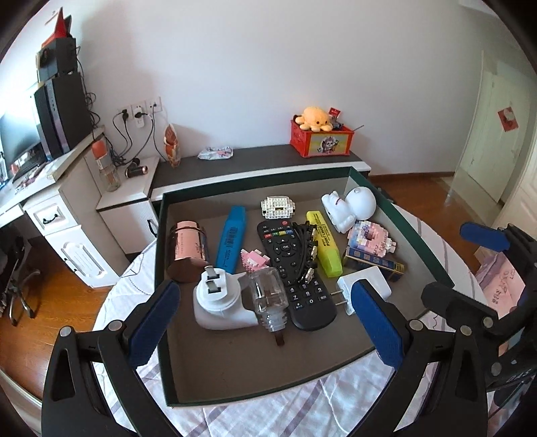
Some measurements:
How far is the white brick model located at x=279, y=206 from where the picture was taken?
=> About 26.6 cm
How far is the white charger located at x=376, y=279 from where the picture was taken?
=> About 19.0 cm
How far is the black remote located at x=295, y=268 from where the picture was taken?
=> About 21.0 cm
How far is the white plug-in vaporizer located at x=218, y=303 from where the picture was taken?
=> About 14.9 cm
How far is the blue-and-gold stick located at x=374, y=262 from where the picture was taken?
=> About 20.8 cm
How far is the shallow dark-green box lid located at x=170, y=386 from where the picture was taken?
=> About 9.7 cm
